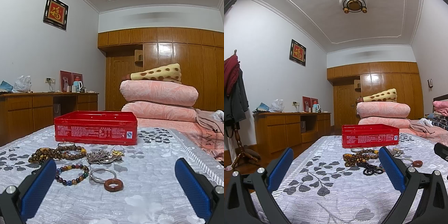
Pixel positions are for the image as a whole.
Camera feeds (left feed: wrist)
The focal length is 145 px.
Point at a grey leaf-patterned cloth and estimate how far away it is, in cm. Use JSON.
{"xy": [138, 212], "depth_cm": 14.5}
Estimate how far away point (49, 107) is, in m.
1.87
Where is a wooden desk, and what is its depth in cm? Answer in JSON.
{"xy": [40, 109], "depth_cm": 172.5}
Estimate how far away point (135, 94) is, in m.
1.14
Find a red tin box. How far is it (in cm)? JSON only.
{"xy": [95, 127], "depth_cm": 38.9}
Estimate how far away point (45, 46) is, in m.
2.11
